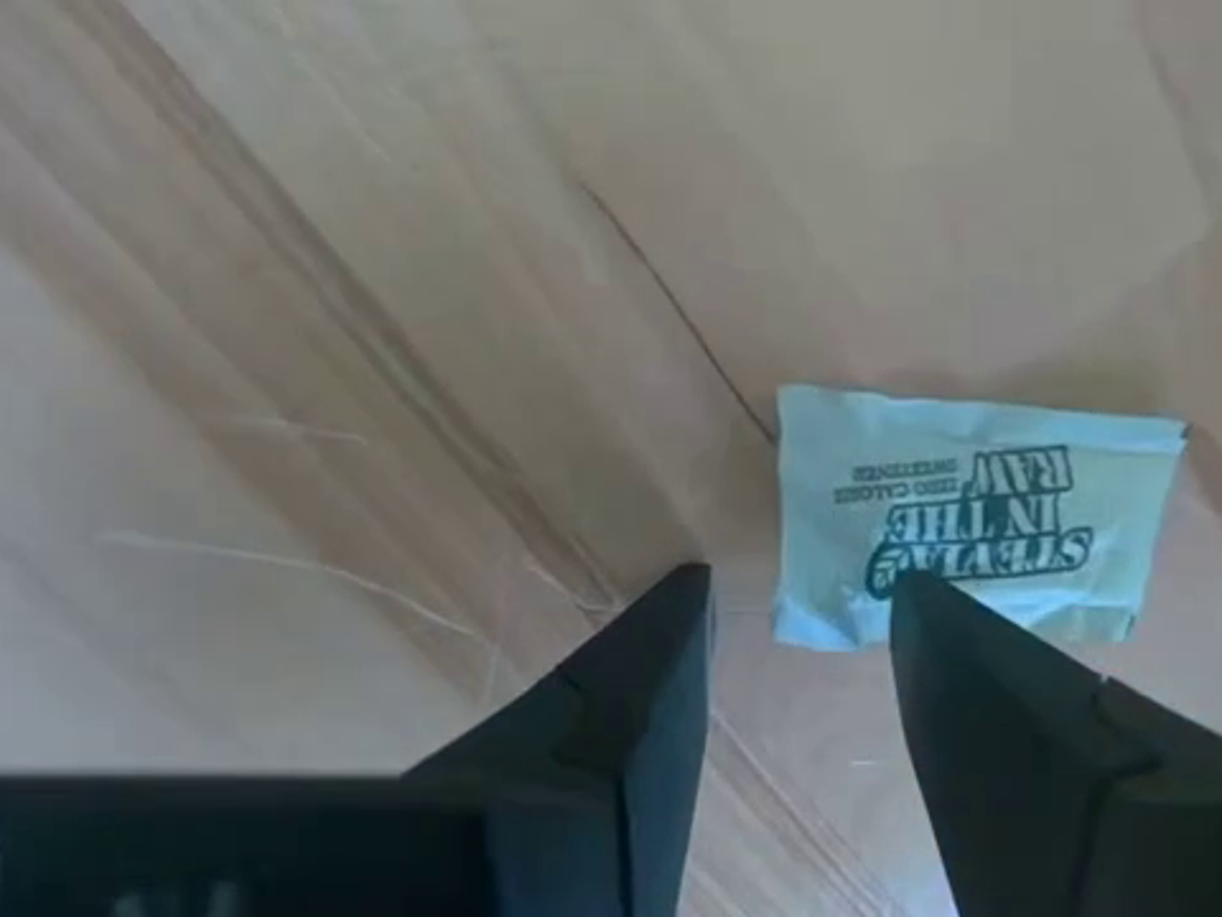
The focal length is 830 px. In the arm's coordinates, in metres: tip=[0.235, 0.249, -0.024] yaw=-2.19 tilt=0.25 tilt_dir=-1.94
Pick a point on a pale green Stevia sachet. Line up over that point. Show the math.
Pale green Stevia sachet: pixel (994, 495)
Where the gripper would land: (809, 599)
Error right in the picture ≈ 0.023 m
Error up in the picture ≈ 0.015 m
Picture right, in the arm's axes = (cos(yaw), sin(yaw)) = (cos(-2.19), sin(-2.19)) = (-0.580, -0.814)
Picture up, in the arm's axes = (-sin(yaw), cos(yaw)) = (0.814, -0.580)
Move = error right × picture right + error up × picture up = 0.023 × (-0.580, -0.814) + 0.015 × (0.814, -0.580) = (-0.001, -0.027) m
New position = tip + move = (0.235, 0.249) + (-0.001, -0.027) = (0.234, 0.222) m
Length of the move = √((-0.001)² + (-0.027)²) = 0.027 m
Lined up already (within 0.02 m)? 0.027 ≥ 0.02, so no
